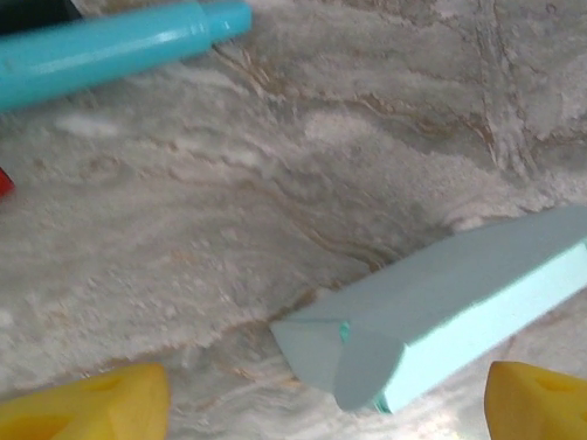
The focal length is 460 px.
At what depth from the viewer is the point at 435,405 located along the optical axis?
30.4 cm

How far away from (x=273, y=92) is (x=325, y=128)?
44 mm

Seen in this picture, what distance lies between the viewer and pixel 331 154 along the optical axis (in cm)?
32.1

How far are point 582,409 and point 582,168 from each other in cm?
40.4

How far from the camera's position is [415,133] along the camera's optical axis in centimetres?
34.8

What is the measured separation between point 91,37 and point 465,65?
28.8 cm

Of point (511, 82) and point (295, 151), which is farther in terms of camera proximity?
point (511, 82)

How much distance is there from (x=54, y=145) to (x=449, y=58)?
11.94 inches

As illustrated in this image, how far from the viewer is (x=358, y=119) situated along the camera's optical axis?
0.335 meters

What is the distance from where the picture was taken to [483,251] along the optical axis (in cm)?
22.0

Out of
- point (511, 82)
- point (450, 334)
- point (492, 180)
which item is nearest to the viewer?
point (450, 334)

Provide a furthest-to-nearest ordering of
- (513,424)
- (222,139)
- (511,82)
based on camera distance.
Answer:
(511,82) → (222,139) → (513,424)

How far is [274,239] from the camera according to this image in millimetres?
295

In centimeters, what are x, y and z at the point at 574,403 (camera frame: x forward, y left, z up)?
(6.9, -4.4, -2.9)

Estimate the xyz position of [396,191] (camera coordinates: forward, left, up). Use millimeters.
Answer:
(331, -76, 20)

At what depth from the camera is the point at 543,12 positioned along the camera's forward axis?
43.0cm

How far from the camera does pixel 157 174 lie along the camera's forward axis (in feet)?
0.921

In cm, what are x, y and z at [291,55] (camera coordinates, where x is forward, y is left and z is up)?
(32.9, 0.1, 11.9)

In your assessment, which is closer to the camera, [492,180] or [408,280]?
[408,280]

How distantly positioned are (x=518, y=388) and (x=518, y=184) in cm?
33.5

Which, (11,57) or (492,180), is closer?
(11,57)

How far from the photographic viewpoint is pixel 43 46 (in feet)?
0.796

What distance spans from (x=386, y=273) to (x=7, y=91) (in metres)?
0.228
